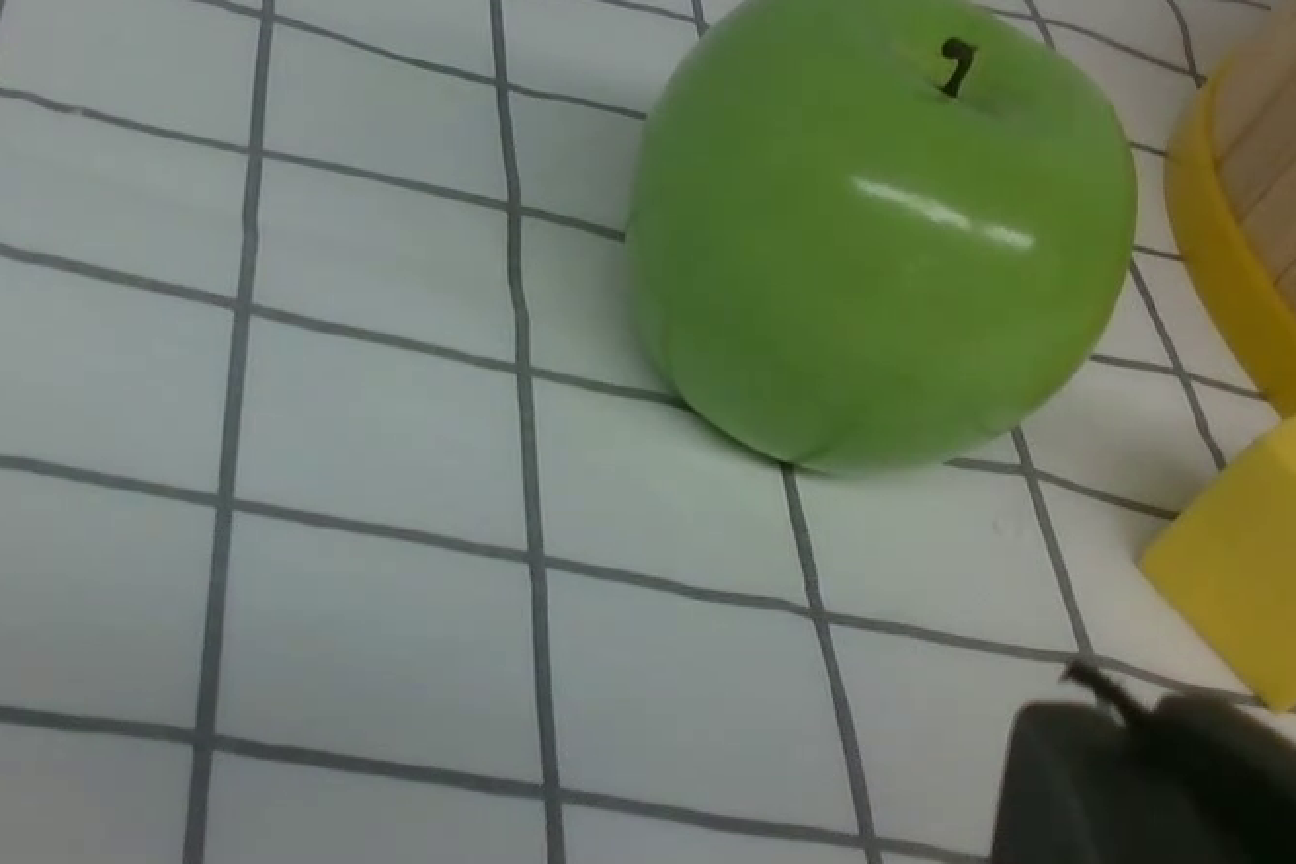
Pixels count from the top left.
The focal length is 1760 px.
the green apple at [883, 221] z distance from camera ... 0.253 m
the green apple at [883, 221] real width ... 0.075 m
